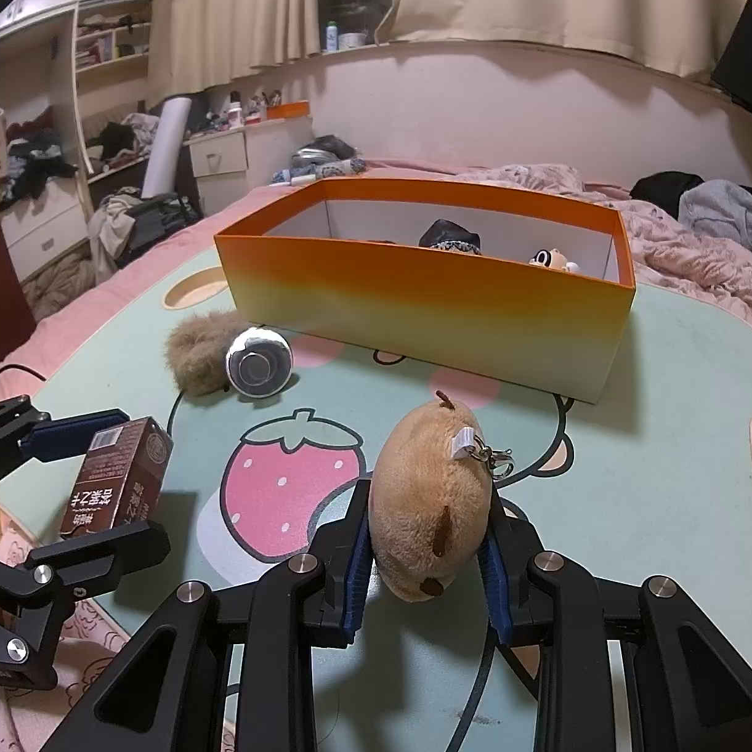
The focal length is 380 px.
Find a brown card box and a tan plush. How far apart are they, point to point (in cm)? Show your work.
Brown card box: at (117, 484), depth ~ 10.1 cm
Tan plush: at (429, 501), depth ~ 8.3 cm
Offset in the image plane ~ 11.1 cm
Depth offset = 10.1 - 8.3 = 1.8 cm
Straight-line distance = sqrt(offset in the image plane**2 + depth offset**2) = sqrt(11.1**2 + 1.8**2) = 11.2 cm
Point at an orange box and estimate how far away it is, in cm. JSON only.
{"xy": [330, 262], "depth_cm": 18.2}
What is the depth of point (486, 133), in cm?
115.7
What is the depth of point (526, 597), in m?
0.068
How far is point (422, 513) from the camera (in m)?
0.082
